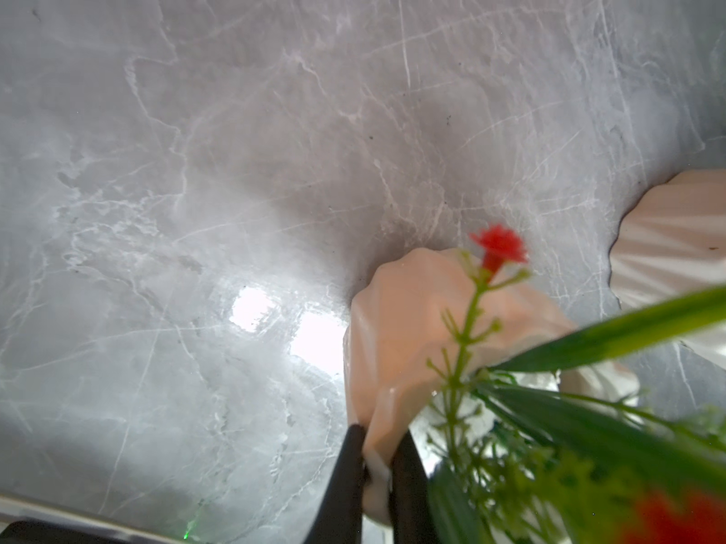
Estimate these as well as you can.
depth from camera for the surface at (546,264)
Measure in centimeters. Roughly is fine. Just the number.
17

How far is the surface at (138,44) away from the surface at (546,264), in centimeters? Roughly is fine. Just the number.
23

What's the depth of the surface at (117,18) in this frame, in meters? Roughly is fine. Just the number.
0.14

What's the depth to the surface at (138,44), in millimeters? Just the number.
139

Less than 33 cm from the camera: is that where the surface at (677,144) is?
yes

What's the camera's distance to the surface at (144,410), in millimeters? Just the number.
185

